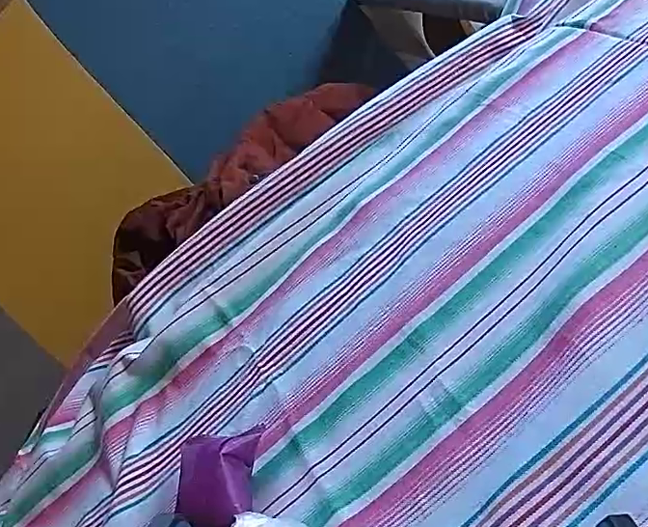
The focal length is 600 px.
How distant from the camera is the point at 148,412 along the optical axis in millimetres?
389

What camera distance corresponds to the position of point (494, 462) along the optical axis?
222 mm

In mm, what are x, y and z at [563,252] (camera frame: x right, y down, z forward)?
(115, -8, 271)

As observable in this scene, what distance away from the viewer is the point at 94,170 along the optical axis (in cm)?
87.3

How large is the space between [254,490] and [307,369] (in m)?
0.07

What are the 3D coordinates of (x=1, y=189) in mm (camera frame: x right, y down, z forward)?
(-521, -135, 854)

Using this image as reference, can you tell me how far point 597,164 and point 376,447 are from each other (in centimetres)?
19.0

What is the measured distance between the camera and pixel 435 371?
0.899 ft

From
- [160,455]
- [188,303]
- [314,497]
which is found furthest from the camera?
[188,303]

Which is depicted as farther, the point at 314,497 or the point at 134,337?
the point at 134,337

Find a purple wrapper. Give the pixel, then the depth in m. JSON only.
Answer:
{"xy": [216, 479], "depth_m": 0.278}

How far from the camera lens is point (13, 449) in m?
0.99

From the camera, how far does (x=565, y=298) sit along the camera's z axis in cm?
25.0

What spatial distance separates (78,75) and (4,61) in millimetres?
139

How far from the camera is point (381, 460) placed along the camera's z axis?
258 millimetres

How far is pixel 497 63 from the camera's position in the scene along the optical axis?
43.4cm

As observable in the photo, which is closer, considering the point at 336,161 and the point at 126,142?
the point at 336,161

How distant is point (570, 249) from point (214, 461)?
0.20 m
